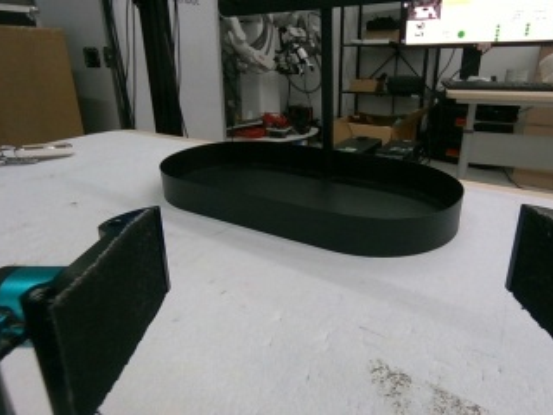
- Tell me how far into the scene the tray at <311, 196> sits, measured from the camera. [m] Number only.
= 0.373
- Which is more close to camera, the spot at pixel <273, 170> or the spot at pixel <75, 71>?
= spot at pixel <273, 170>
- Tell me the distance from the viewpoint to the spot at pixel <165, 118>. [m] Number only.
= 1.463
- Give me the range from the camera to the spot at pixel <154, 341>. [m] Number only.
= 0.192
